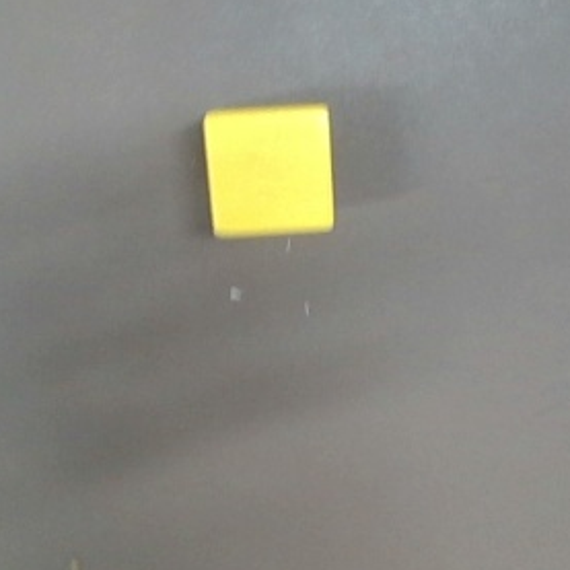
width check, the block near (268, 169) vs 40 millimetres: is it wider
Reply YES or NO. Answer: YES
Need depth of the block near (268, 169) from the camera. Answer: 0.331 metres
